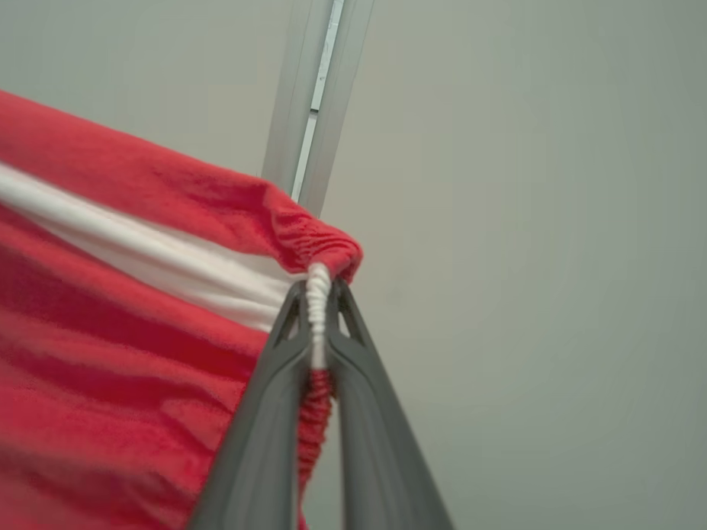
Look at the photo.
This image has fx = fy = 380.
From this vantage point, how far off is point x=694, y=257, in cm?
41.3cm
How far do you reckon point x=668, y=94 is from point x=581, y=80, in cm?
8.0cm
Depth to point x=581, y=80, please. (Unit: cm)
38.0cm
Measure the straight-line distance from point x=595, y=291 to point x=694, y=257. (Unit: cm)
9.8cm
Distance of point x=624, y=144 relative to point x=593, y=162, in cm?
3.1cm
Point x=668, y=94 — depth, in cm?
37.8cm
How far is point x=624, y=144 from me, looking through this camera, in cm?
39.0cm
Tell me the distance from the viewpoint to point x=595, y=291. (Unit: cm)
42.7cm
